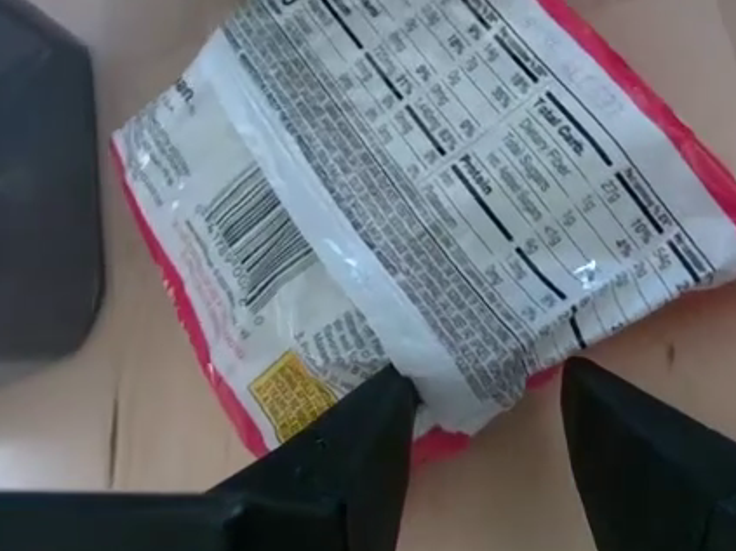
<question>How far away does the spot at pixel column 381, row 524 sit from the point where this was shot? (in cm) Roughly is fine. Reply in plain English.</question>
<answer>Seen from the camera, the spot at pixel column 381, row 524 lies at a depth of 8 centimeters.</answer>
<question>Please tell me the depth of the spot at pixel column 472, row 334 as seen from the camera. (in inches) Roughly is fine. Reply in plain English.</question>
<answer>The camera is separated from the spot at pixel column 472, row 334 by 4 inches.</answer>
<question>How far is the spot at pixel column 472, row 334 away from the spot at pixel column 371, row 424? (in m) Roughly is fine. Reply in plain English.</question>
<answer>Measured point to point, the spot at pixel column 472, row 334 and the spot at pixel column 371, row 424 are 0.03 meters apart.</answer>
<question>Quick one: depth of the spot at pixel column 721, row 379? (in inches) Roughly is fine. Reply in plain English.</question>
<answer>Seen from the camera, the spot at pixel column 721, row 379 lies at a depth of 4 inches.</answer>
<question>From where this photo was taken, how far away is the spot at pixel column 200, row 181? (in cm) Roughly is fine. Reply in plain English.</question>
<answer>The distance from the camera to the spot at pixel column 200, row 181 is 13 centimeters.</answer>
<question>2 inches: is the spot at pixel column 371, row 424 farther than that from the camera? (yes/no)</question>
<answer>Yes.</answer>
